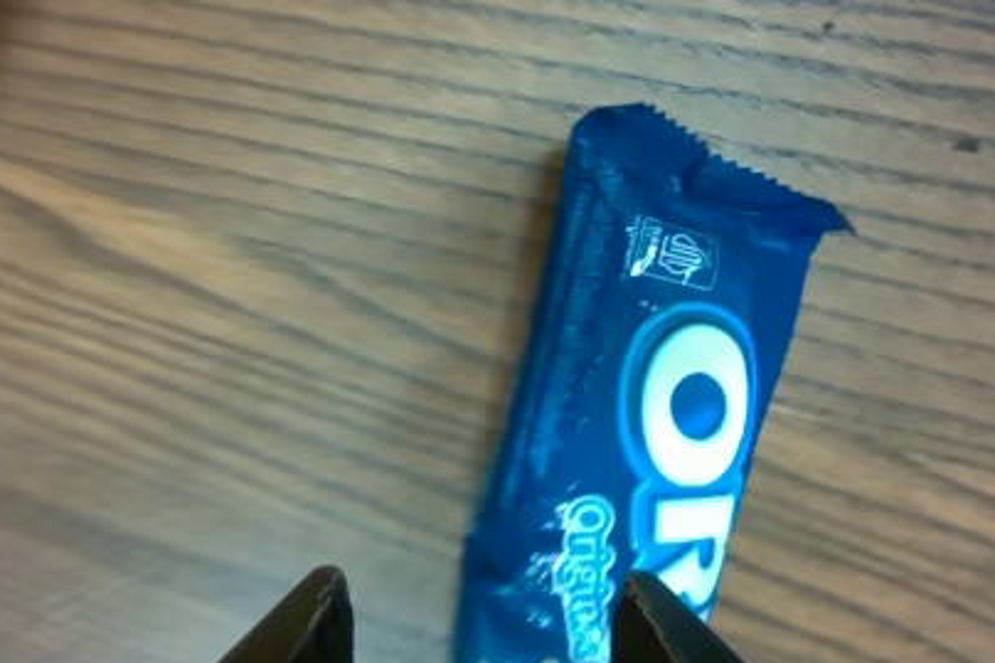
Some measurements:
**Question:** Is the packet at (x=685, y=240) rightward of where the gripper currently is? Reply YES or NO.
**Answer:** YES

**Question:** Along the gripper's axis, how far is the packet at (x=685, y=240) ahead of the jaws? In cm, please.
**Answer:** 6.1 centimetres forward.

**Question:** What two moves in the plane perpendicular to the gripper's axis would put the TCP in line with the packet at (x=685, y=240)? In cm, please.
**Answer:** 3.6 centimetres right, then 2.6 centimetres up.

